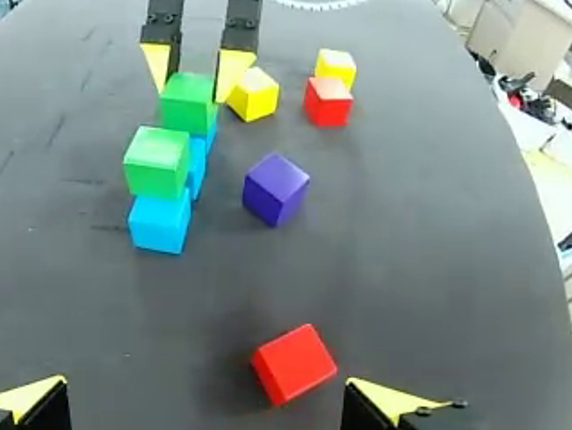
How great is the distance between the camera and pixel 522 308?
25.4 centimetres

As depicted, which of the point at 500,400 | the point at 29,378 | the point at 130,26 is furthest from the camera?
the point at 130,26

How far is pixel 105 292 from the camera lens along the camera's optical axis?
0.666 feet

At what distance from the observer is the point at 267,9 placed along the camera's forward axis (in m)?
0.445

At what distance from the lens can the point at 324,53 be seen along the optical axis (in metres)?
0.337

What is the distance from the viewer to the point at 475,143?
1.174 ft

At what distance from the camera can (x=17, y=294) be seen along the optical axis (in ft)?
0.615

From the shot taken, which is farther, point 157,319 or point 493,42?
point 493,42

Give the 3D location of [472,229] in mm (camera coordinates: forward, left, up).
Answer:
(288, -156, -9)

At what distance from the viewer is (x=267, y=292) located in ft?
0.735

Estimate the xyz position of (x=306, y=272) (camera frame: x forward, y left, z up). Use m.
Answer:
(0.237, -0.013, -0.036)

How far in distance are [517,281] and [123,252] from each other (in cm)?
30.0

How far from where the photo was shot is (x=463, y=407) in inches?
2.99

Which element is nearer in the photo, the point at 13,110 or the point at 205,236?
the point at 205,236

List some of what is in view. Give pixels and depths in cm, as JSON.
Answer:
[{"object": "red cube", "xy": [297, 360], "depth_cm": 17.5}]

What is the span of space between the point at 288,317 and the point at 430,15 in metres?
0.587

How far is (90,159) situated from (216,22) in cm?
24.8
